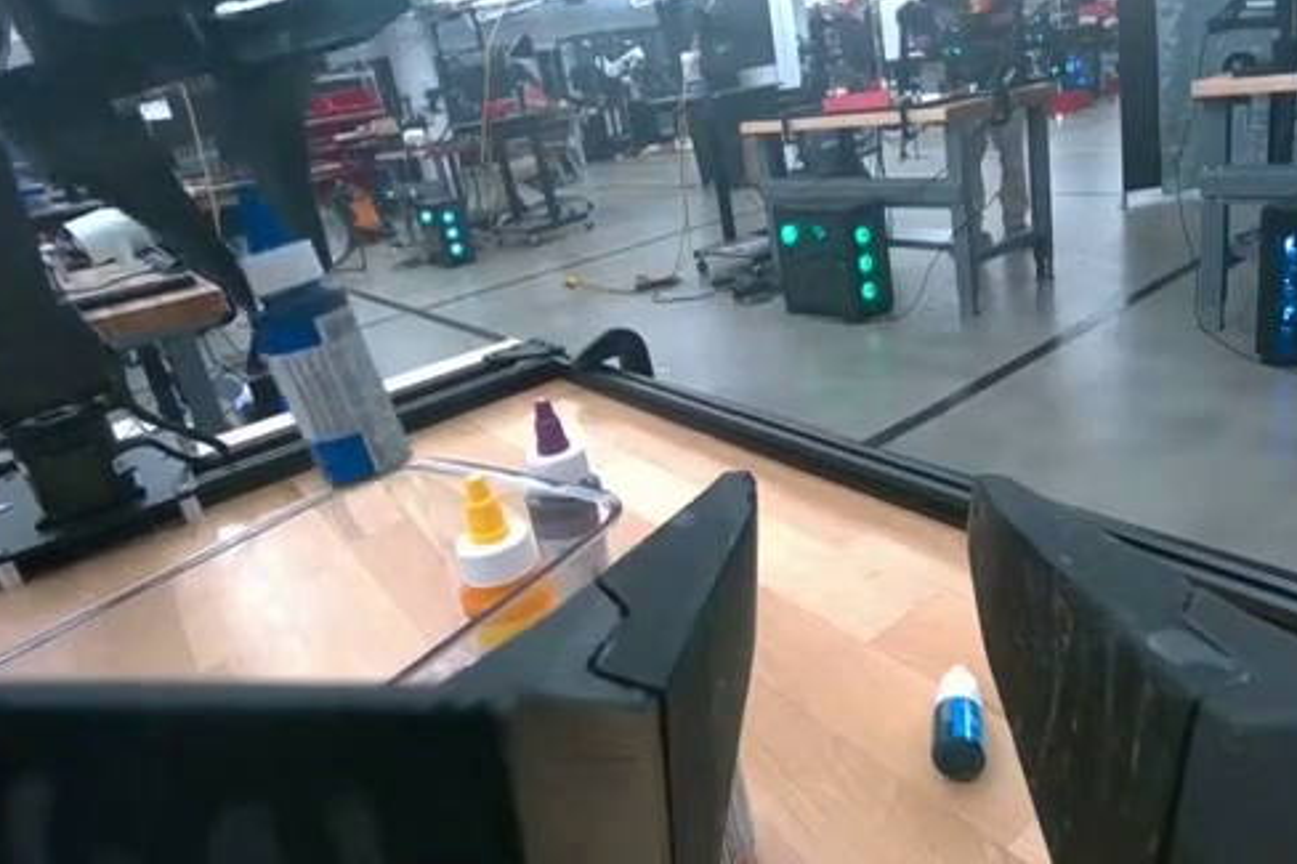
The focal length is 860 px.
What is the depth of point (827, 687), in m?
0.356
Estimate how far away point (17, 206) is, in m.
0.516
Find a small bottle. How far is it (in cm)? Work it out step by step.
Pixel: (958, 713)
Edge pixels: (959, 665), (959, 780)
Size in the image = 780 - 665 = 115 px
Physical size ≈ 4.4 cm
Depth = focal length · physical size / size in the image = 860 · 4.4 / 115 = 32.9 cm
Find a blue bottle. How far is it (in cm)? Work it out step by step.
Pixel: (314, 349)
Edge pixels: (243, 189), (371, 476)
Size in the image = √((371 - 243)² + (476 - 189)²) = 314 px
Physical size ≈ 11.9 cm
Depth = focal length · physical size / size in the image = 860 · 11.9 / 314 = 32.6 cm
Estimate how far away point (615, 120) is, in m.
5.198
